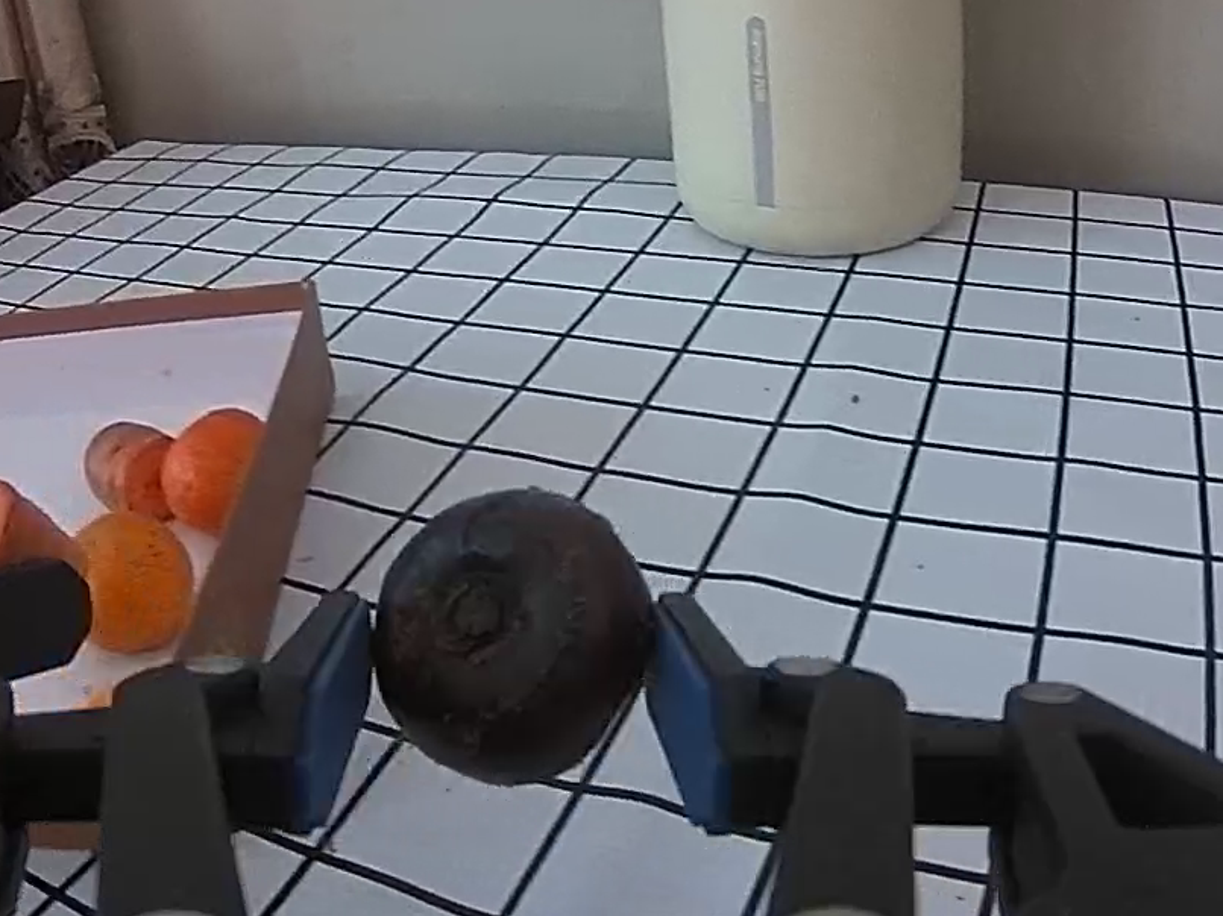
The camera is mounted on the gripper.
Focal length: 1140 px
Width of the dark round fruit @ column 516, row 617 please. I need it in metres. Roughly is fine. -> 0.03m
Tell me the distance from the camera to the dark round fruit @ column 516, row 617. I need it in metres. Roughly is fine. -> 0.13m
